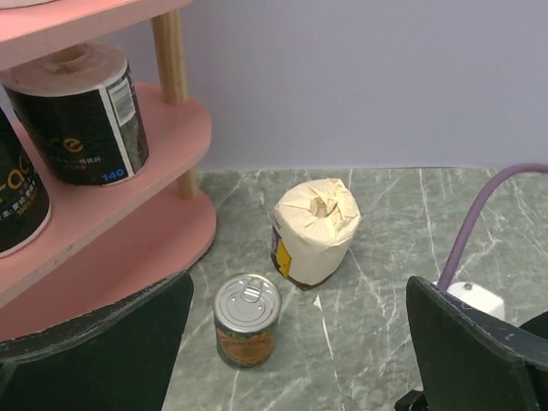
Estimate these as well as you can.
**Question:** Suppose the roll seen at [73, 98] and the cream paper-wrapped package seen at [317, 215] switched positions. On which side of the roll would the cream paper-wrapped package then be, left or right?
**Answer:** left

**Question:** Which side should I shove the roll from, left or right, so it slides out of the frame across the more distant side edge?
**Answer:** left

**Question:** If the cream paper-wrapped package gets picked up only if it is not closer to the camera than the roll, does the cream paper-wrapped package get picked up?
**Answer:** yes

